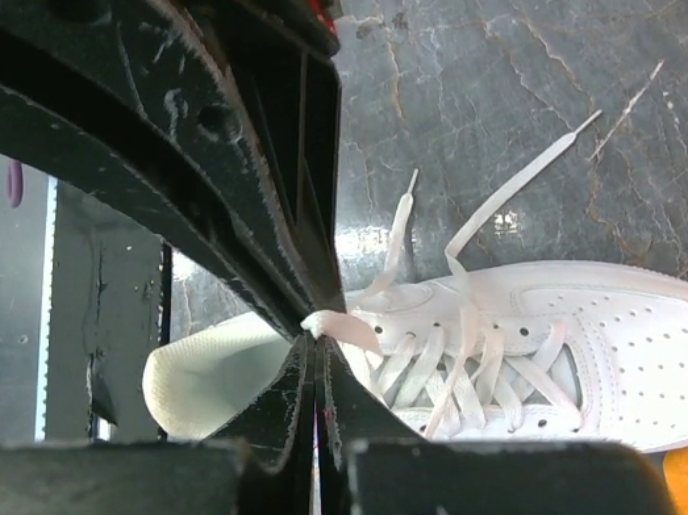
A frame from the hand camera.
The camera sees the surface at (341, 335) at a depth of 153 mm.
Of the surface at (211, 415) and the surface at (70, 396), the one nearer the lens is the surface at (211, 415).
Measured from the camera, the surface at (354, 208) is 345 mm away.
